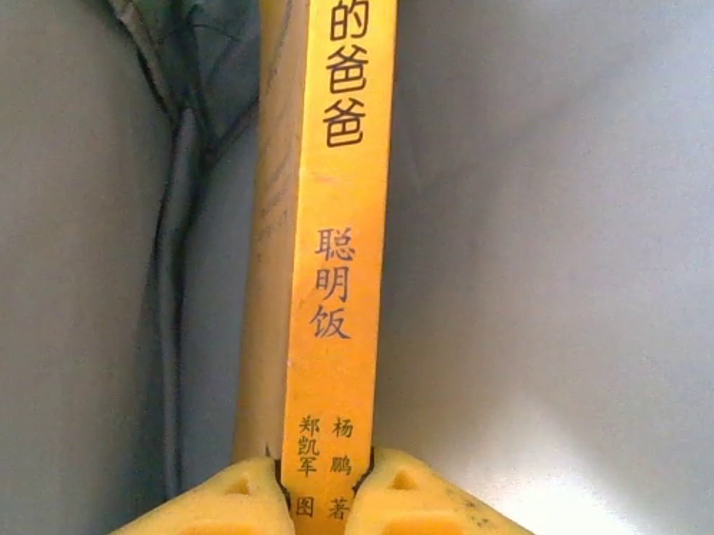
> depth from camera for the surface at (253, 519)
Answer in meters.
0.070
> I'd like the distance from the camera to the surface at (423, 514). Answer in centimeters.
7.2
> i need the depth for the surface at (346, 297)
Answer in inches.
3.4
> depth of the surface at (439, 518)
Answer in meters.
0.071
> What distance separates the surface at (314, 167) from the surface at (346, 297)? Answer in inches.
0.8
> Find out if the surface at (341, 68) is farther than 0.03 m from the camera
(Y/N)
Y
